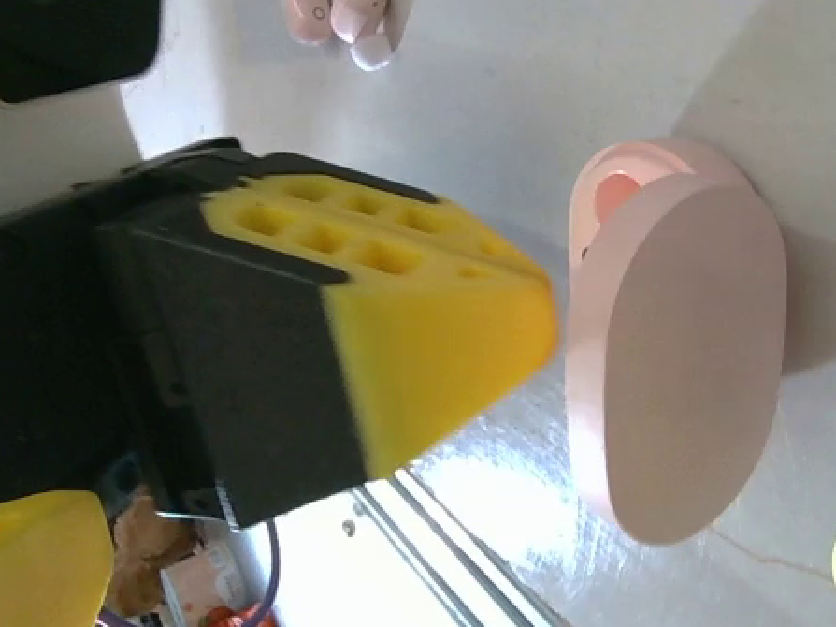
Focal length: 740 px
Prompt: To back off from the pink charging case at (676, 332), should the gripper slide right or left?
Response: left

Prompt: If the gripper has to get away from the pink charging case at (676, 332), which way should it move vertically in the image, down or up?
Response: down

